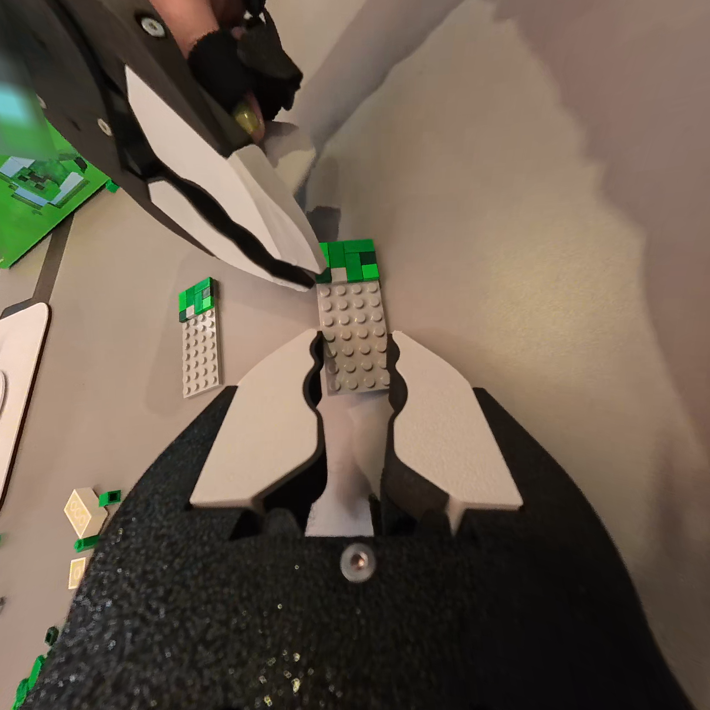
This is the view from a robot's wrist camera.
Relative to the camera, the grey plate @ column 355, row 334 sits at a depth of 14.6 cm.
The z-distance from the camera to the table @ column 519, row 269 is 13.1 cm.
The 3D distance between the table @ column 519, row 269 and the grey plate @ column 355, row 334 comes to 7.8 cm.
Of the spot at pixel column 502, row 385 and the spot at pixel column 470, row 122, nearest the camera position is the spot at pixel column 502, row 385.
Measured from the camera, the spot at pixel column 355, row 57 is 21.0 cm away.
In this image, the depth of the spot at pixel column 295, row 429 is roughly 7.9 cm.
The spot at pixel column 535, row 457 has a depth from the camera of 7.2 cm.
